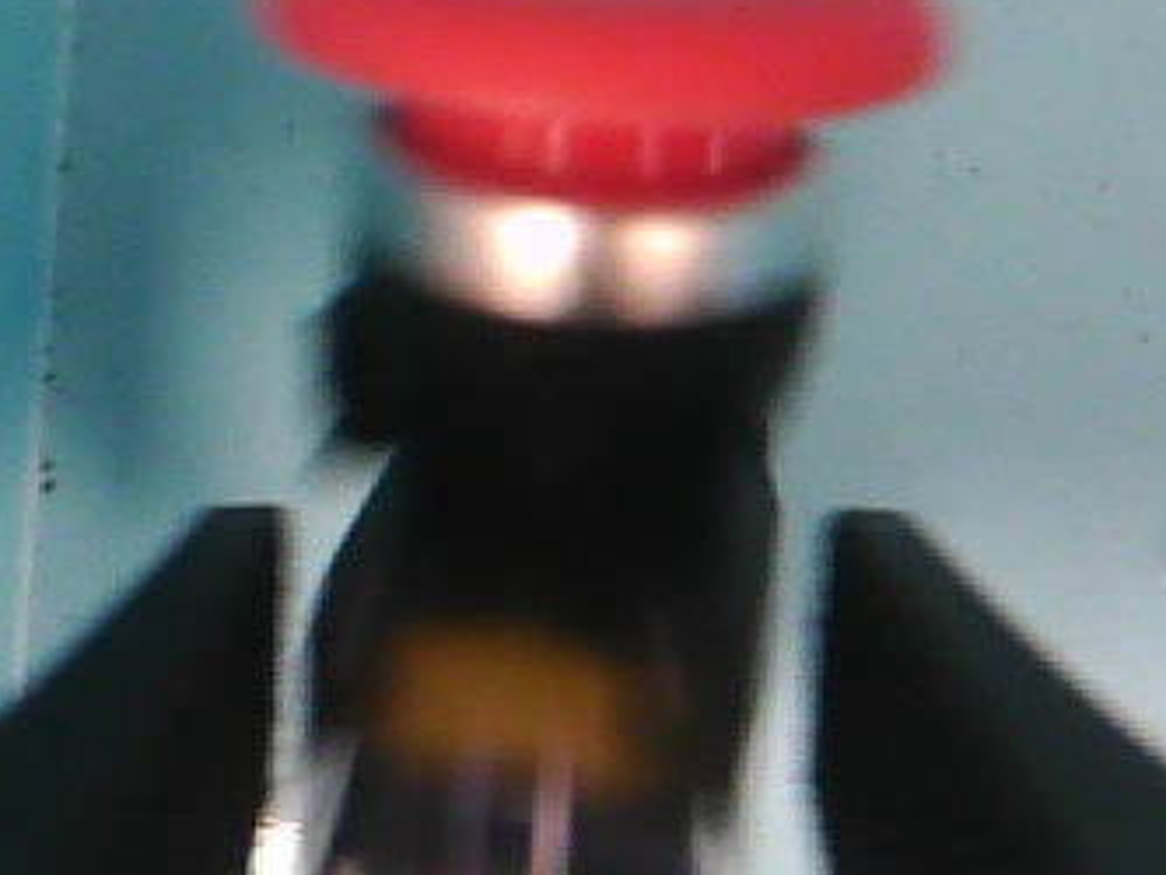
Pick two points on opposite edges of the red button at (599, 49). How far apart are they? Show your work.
True size ≈ 6.4 cm
Endpoints: (262, 34), (941, 66)
Size in the image = √((941 - 262)² + (66 - 34)²) = 680 px
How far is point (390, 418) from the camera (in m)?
0.133
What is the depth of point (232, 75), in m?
0.174
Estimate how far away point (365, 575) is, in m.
0.117
